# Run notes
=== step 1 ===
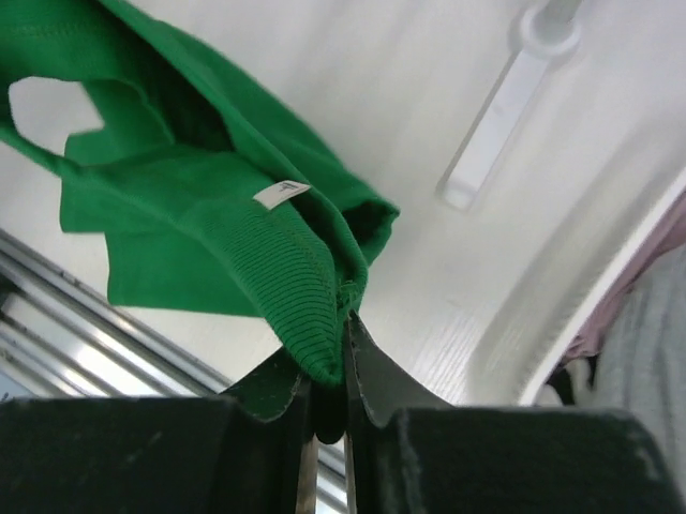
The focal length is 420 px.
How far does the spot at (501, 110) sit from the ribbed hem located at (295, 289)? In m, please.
0.345 metres
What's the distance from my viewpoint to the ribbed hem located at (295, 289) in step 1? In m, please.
0.111 metres
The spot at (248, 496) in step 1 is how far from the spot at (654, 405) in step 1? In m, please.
0.312 metres
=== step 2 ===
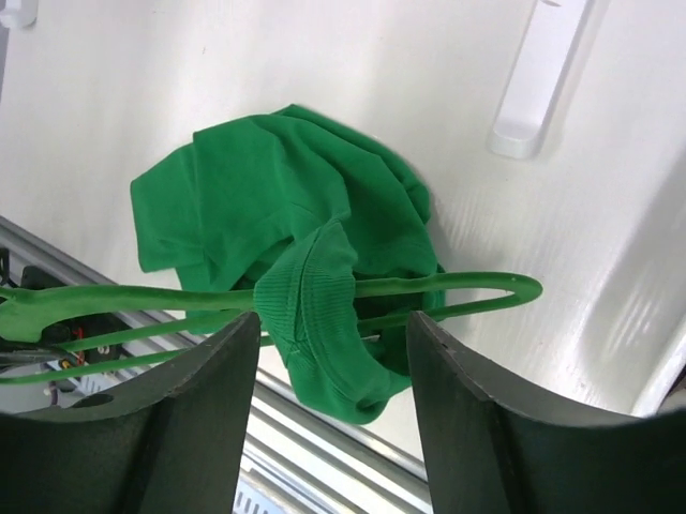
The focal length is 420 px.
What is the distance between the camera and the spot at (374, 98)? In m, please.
0.340 metres
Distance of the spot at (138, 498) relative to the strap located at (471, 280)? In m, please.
0.172 metres
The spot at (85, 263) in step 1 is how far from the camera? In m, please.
0.420 metres
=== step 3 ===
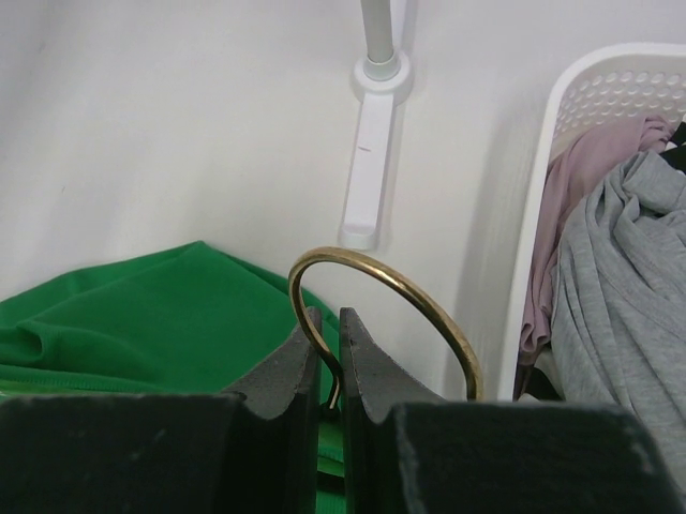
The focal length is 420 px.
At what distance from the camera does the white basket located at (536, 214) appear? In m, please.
0.286 metres
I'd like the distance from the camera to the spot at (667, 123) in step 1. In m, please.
0.387 metres
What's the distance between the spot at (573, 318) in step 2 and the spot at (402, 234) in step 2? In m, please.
0.132 metres
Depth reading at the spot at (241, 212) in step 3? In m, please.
0.402 metres
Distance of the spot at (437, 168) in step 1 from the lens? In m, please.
0.400 metres
